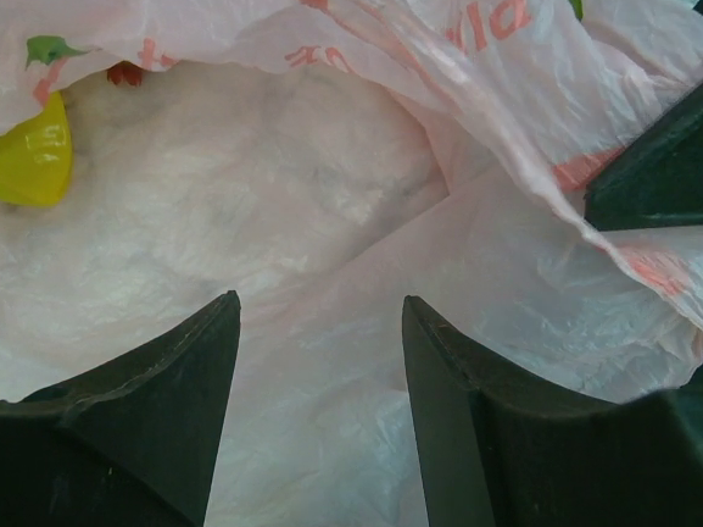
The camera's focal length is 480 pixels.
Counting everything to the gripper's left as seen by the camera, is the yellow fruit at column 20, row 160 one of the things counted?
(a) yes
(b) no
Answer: a
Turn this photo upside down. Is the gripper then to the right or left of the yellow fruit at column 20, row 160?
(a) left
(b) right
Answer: a
